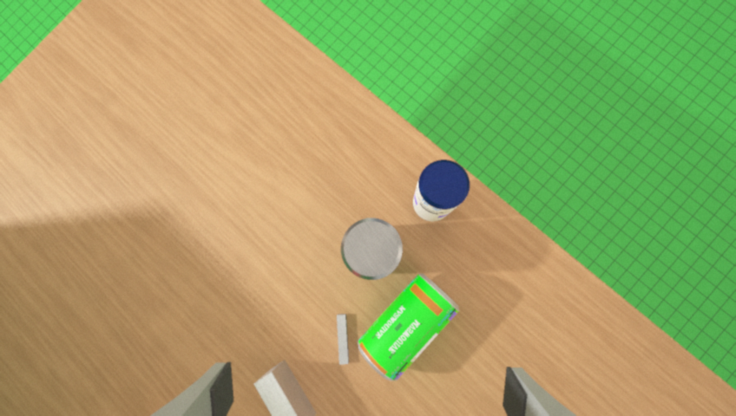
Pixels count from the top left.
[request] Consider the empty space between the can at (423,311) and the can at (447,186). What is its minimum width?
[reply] Roughly 0.07m
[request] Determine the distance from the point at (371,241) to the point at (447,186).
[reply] Roughly 0.10m
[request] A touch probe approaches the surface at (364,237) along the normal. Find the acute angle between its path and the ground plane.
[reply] Roughly 90°
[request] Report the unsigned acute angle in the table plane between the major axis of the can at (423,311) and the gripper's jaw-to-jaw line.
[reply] Roughly 48°
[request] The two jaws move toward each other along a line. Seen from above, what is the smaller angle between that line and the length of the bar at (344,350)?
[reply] Roughly 85°
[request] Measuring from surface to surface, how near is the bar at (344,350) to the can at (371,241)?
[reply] Roughly 0.06m
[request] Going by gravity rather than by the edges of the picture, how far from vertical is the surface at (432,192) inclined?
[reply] Roughly 90°
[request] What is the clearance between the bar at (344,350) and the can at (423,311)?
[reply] Roughly 0.02m
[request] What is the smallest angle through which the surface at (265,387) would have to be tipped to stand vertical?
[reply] Roughly 90°
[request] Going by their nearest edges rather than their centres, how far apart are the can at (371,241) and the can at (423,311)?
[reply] Roughly 0.03m
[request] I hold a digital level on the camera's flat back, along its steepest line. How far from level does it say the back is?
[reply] Roughly 9°
